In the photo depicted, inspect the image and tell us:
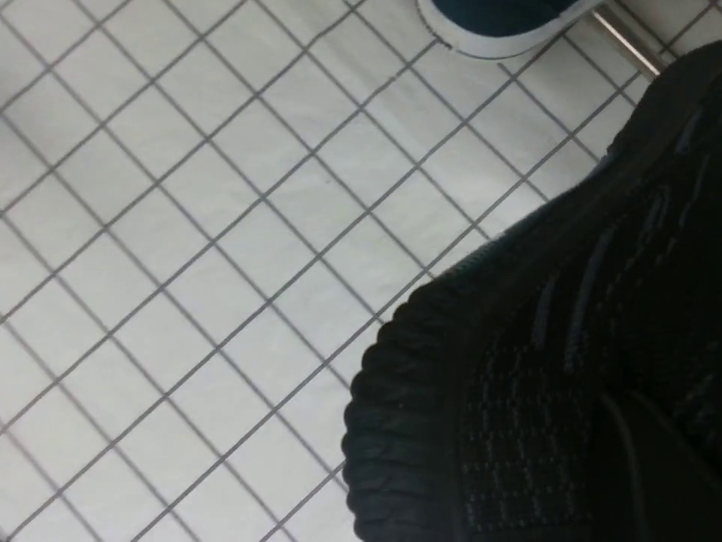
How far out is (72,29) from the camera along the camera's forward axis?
0.41 m

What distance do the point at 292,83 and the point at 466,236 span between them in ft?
0.45

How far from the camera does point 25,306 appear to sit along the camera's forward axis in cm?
40.1

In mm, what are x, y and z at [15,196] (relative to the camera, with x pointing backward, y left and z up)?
(-407, 205, 44)

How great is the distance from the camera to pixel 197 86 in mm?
407

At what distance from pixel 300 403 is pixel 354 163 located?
141 mm

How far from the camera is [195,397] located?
1.283ft

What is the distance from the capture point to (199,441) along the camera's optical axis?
0.39 metres

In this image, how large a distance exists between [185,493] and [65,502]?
0.07m

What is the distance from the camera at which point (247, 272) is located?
0.40 m

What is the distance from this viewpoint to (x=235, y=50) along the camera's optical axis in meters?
0.41

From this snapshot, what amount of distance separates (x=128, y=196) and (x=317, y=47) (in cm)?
14.2

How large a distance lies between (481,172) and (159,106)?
19.4 cm

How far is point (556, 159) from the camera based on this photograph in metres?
0.40

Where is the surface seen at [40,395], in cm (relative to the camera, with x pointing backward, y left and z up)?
(-39.7, 18.6, -7.2)

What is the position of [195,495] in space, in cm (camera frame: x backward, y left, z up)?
(-38.6, 9.3, -12.7)

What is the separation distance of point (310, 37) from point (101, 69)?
126 millimetres

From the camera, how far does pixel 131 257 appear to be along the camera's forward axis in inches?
15.75
